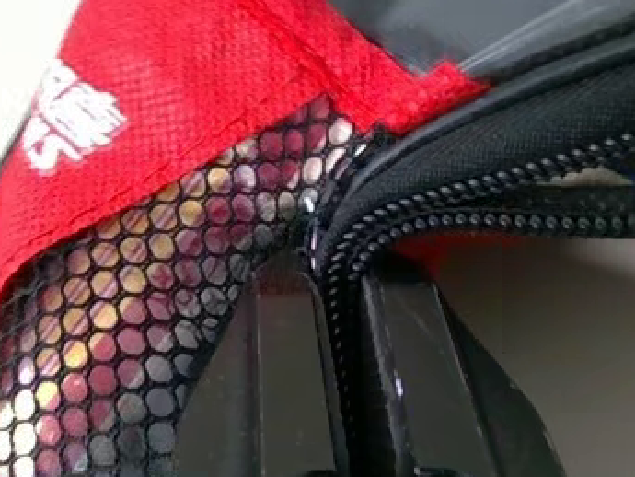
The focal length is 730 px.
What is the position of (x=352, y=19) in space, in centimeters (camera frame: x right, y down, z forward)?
(0.5, -3.2, 10.6)

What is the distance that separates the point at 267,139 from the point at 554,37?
3.7 centimetres

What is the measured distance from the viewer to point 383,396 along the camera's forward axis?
0.07 m

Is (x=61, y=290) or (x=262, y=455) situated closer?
(x=262, y=455)

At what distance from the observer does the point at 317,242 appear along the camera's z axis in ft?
0.29

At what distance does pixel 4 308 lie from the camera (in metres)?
0.11

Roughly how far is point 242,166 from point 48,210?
0.03 metres

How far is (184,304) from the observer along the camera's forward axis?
97mm

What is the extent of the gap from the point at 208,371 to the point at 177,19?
0.05 meters

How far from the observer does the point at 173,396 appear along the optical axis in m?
0.09

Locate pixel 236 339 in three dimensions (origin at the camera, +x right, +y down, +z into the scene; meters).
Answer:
(-0.008, 0.010, 0.074)

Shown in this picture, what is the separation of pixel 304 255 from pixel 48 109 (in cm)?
4.6

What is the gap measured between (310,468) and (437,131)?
38mm

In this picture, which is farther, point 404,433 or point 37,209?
point 37,209

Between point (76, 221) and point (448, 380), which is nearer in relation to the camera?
point (448, 380)

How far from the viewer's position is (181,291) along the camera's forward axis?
0.318 ft

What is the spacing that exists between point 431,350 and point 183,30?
0.184ft

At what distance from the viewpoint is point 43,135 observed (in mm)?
104

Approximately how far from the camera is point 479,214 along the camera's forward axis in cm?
8.0

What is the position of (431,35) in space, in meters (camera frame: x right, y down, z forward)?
(0.016, -0.028, 0.101)

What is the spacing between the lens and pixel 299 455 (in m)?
0.06
